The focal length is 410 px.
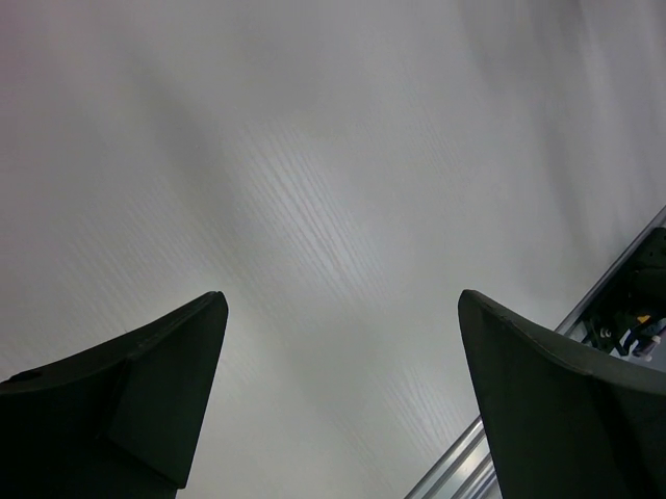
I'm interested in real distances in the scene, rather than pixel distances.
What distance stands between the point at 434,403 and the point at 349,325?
0.129 m

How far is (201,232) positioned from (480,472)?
0.371m

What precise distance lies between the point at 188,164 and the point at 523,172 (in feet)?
1.075

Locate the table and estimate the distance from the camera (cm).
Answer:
[312,187], 30.6 cm

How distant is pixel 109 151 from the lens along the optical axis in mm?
241

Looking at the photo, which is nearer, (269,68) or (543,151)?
(269,68)

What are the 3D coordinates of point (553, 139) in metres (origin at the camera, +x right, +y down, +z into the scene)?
(0.232, -0.119, 0.436)

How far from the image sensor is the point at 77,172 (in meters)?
0.234

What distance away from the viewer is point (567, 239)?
18.18 inches

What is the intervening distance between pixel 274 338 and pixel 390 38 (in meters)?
0.256

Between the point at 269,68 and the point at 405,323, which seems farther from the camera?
the point at 405,323

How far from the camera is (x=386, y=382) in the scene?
353 mm

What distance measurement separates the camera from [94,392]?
72mm

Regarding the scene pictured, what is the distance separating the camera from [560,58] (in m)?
0.431

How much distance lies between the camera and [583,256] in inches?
18.85

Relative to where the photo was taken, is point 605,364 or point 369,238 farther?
point 369,238

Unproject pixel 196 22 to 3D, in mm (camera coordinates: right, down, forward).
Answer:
(-91, -146, 259)

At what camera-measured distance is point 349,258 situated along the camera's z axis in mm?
325
